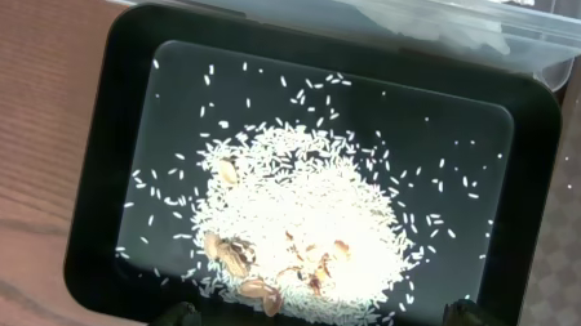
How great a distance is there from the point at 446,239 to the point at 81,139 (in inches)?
10.21

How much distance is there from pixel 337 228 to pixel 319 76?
10.2cm

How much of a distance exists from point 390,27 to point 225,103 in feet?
0.39

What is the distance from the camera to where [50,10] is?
0.31m

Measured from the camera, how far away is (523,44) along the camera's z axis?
217 millimetres

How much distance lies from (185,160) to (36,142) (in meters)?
0.11

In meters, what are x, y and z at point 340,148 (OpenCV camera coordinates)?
(0.034, -0.009, 0.280)

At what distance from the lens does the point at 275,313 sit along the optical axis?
11.01 inches

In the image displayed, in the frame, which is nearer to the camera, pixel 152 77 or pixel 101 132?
pixel 101 132

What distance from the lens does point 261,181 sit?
0.28 metres

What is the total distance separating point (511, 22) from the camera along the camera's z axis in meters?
0.18

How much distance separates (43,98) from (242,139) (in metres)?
0.14

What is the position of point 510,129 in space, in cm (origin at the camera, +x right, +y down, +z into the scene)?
(14.6, -2.2, 26.9)

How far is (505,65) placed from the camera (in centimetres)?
25.9

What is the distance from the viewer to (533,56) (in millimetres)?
235

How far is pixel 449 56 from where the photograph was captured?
0.26 metres

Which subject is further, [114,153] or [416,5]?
[114,153]

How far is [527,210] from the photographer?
249 mm

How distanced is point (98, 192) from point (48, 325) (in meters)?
0.11

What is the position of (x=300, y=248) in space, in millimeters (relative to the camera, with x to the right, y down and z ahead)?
(7, 57, 279)
